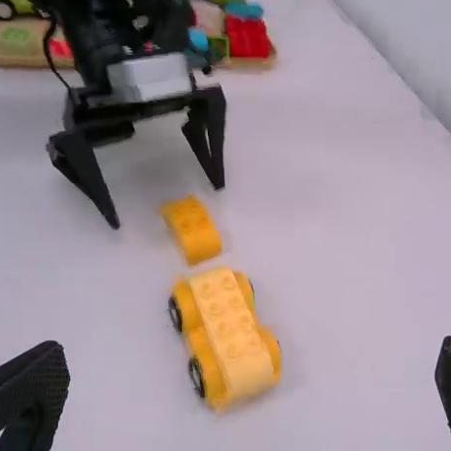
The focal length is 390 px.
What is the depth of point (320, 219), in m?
0.387
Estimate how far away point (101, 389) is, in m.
0.255
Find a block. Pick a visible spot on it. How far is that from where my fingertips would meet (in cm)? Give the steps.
Where the fingertips would meet: pixel (251, 360), depth: about 9.5 cm
Block: pixel (193, 229), depth: about 32.2 cm
Ahead = object depth - fingertip depth = 32.2 - 9.5 = 22.7 cm
Right of the fingertips: about -4.6 cm
Down from the fingertips: about -2.6 cm
Distance = sqrt(ahead^2 + right^2 + down^2) = sqrt(22.7^2 + (-4.6)^2 + (-2.6)^2) = 23.3 cm
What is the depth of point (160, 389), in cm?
26.2
